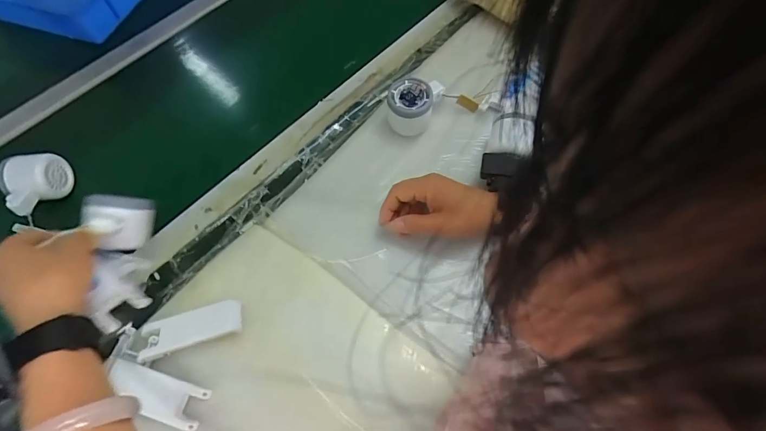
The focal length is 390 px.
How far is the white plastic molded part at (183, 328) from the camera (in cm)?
41.1
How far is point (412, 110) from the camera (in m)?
0.49
